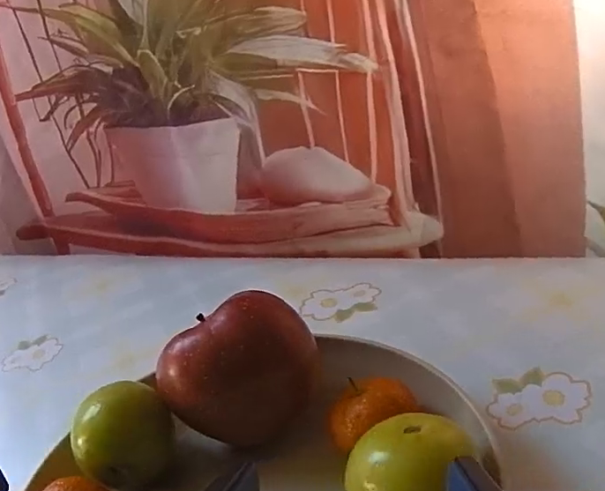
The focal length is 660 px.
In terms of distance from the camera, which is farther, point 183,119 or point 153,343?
point 183,119

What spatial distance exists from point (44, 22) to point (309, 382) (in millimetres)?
437

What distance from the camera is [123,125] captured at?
1.839 feet

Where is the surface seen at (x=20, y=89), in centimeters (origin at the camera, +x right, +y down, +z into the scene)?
(-27.3, -15.5, 58.7)

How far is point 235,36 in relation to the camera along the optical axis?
46.9 cm

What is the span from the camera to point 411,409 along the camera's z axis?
244 mm

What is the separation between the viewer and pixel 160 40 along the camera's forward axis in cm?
49.8

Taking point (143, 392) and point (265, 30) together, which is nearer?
point (143, 392)

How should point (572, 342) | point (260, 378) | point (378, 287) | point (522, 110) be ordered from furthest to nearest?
point (522, 110), point (378, 287), point (572, 342), point (260, 378)

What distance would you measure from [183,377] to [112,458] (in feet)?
0.15

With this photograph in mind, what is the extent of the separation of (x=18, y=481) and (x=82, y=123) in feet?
1.22

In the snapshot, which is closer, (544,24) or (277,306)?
(277,306)

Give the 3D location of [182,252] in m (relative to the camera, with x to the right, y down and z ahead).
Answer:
(-0.112, 0.006, 0.608)

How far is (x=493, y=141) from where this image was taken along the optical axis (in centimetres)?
45.3

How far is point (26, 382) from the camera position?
374 mm

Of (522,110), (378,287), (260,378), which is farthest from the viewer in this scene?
(522,110)

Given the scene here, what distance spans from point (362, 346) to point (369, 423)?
4.7 cm

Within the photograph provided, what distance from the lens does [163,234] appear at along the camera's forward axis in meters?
0.61

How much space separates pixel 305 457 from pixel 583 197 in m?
0.30

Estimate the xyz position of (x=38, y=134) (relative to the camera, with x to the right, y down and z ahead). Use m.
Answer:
(-0.261, -0.114, 0.611)

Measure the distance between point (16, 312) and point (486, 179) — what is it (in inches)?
14.20

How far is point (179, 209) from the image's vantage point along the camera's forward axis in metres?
0.58

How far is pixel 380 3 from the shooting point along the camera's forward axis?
0.42 m
